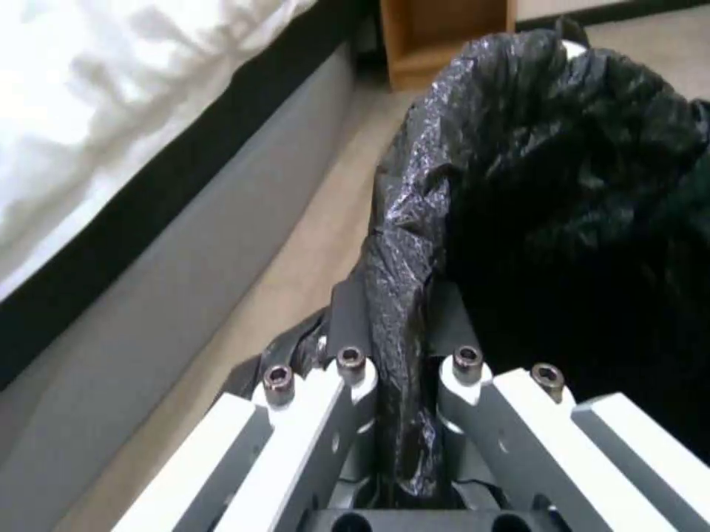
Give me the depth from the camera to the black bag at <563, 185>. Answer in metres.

approximately 0.166 metres

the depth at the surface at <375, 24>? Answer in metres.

approximately 1.484 metres

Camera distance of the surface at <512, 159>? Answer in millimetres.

approximately 149 millimetres

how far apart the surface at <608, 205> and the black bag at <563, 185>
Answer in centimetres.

approximately 2.4 centimetres

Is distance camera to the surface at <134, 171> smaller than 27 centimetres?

no

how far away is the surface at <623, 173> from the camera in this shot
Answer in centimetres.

approximately 16.2 centimetres

